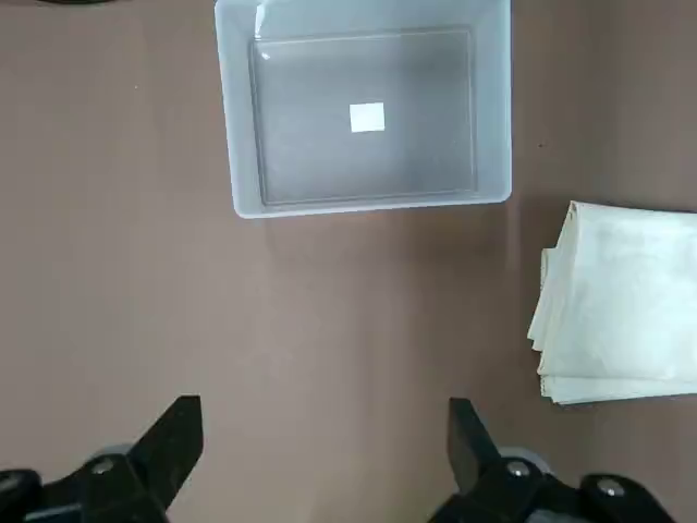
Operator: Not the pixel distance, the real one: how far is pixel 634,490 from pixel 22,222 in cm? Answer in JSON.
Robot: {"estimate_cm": 73.3}
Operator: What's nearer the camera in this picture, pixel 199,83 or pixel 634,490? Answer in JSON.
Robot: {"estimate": "pixel 634,490"}
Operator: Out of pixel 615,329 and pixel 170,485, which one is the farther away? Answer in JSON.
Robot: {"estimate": "pixel 615,329"}
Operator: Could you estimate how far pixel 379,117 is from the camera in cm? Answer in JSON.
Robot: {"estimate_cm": 57.2}
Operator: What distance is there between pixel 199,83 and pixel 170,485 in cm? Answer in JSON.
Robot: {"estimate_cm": 56.0}
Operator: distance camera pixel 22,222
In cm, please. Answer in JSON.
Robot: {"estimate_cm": 59.0}
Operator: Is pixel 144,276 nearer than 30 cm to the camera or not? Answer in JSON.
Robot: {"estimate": false}
